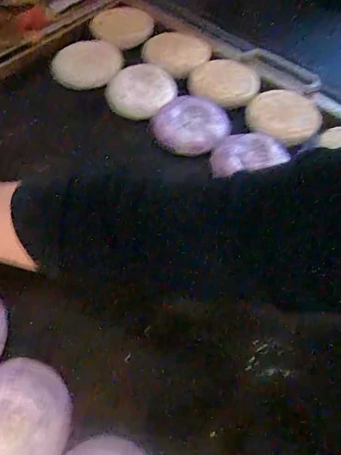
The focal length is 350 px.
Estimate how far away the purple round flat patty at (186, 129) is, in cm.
51.0
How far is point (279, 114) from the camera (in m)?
0.515
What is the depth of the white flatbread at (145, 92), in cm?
54.7
